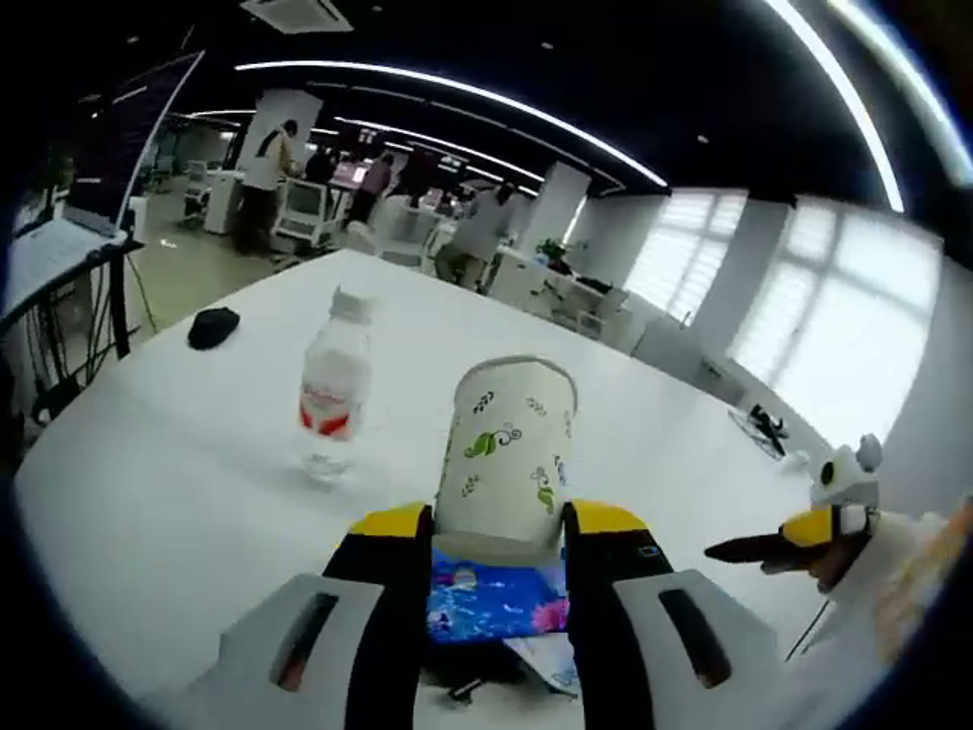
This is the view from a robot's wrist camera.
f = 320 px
If the white paper cup were nudged slightly to the left from the camera's view, would the white paper cup and the bottle seen at (336, 379) end up further apart or closer together?
closer together
First claim: the bottle seen at (336, 379) is nearer the camera than the white paper cup. Second claim: the white paper cup is nearer the camera than the bottle seen at (336, 379). Which is true, the first claim or the second claim?
the second claim
If the two were slid sideways, each keeping its distance from the camera, until they overlapped in the picture, which of the white paper cup or the bottle seen at (336, 379) would be partly hidden?
the bottle
Moving rightward in the image from the bottle seen at (336, 379), is the gripper heading toward or away from the white paper cup?
toward
